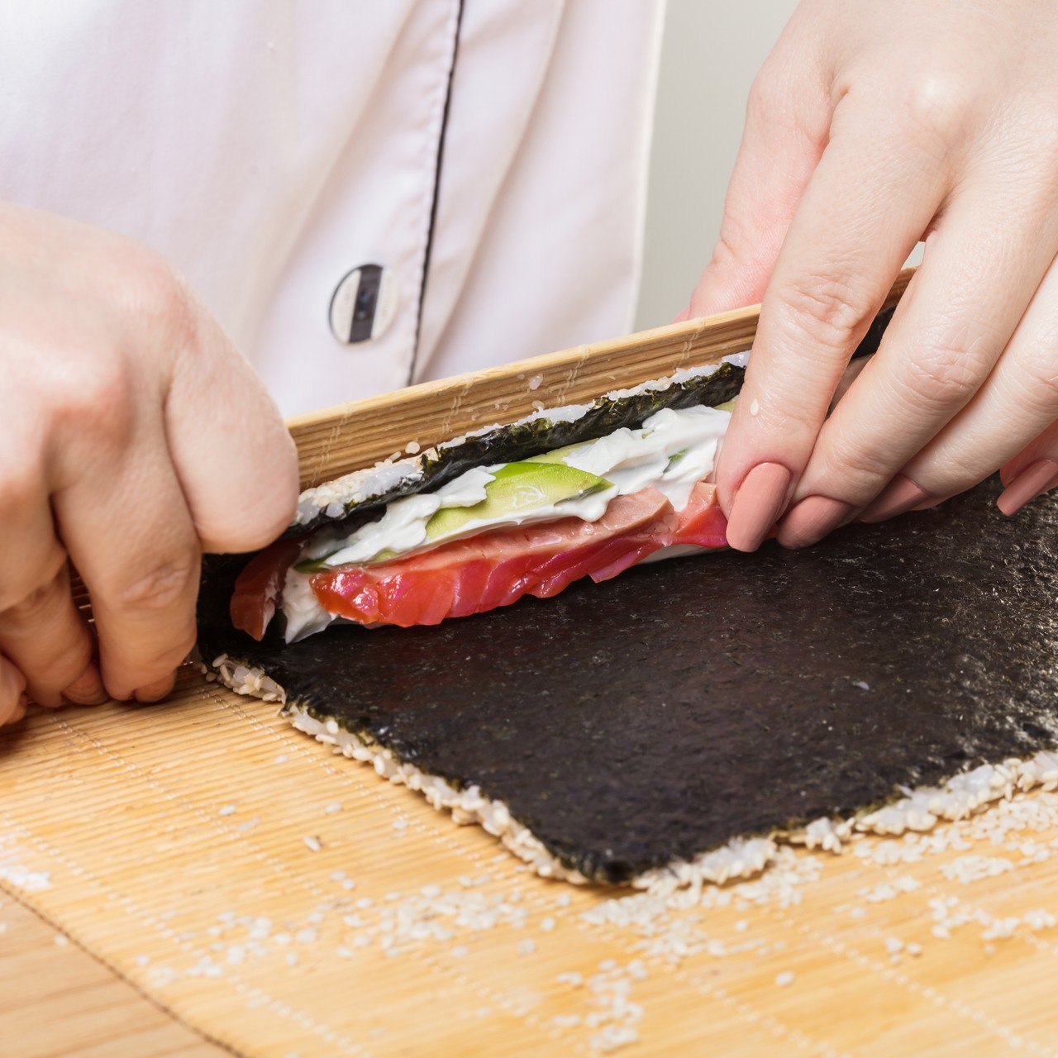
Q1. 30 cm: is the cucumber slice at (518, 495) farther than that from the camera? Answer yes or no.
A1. Yes

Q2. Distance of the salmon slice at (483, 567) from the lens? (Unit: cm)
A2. The salmon slice at (483, 567) lies at roughly 46.9 cm from the camera.

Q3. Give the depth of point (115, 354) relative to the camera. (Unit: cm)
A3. Point (115, 354) appears at a camera distance of 39.0 cm.

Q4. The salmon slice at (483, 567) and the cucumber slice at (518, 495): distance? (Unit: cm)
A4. A straight line from the salmon slice at (483, 567) to the cucumber slice at (518, 495) would be 1.7 cm long.

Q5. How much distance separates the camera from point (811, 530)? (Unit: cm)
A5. The distance between the lens and point (811, 530) is 49.1 cm.

